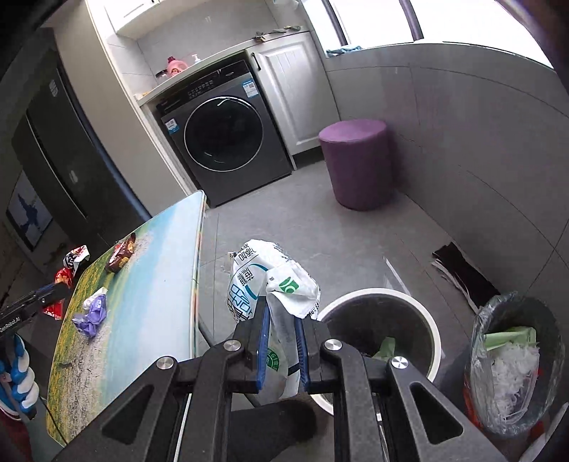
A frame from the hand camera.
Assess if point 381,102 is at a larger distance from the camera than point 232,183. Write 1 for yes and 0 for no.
0
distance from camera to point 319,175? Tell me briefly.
Looks like 128.7 cm.
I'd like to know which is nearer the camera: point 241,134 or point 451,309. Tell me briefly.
Point 451,309, by the look of it.
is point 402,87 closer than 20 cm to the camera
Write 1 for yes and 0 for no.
0
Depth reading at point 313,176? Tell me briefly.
Maybe 129.9 cm.
